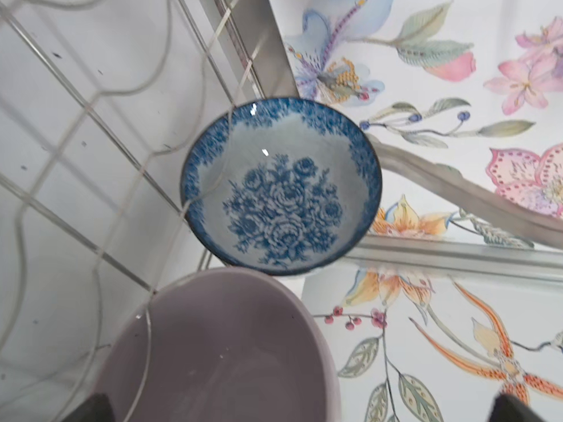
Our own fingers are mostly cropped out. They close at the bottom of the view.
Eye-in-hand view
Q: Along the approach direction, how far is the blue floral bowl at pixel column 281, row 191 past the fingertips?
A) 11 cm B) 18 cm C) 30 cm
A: B
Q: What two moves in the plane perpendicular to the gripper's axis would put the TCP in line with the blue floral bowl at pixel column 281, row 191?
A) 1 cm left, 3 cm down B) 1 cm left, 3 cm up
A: A
